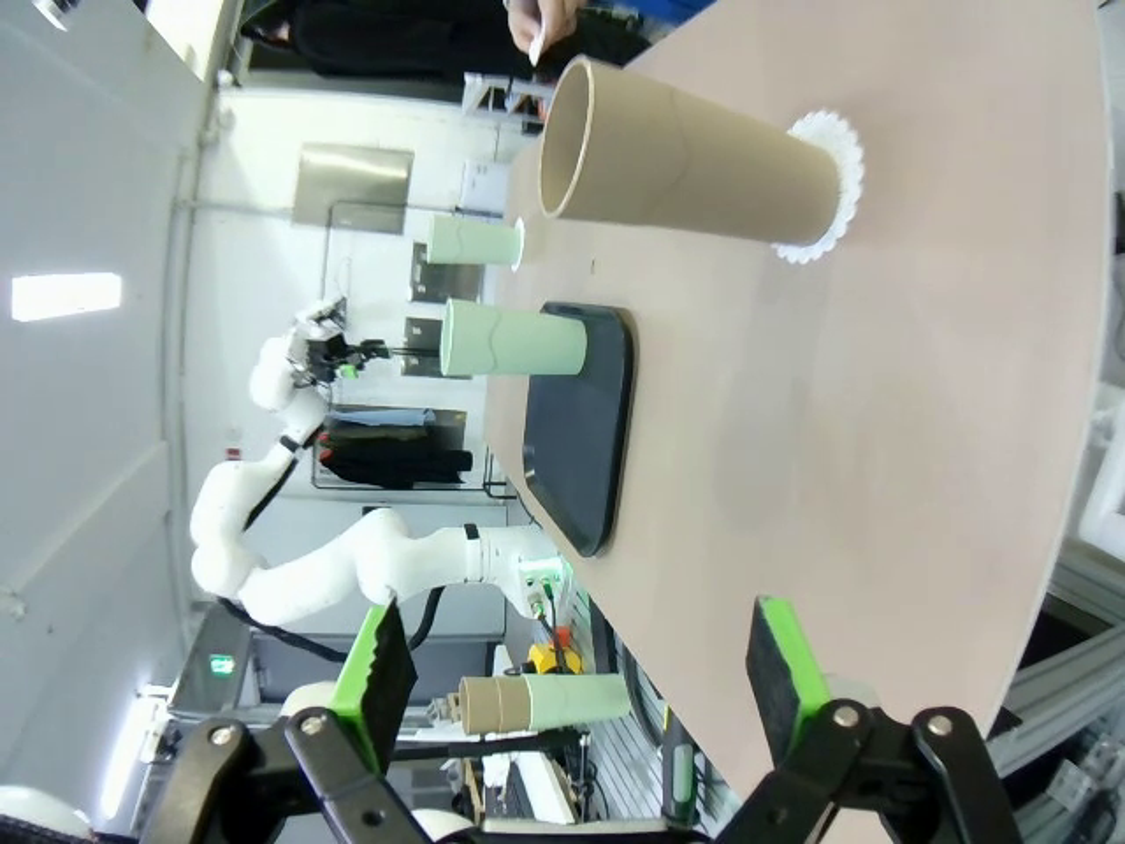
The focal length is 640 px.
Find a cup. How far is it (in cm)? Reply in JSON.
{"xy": [486, 341], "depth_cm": 67.7}
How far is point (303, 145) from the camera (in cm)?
384.0
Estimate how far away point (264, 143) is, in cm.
374.7
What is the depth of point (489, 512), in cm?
476.8
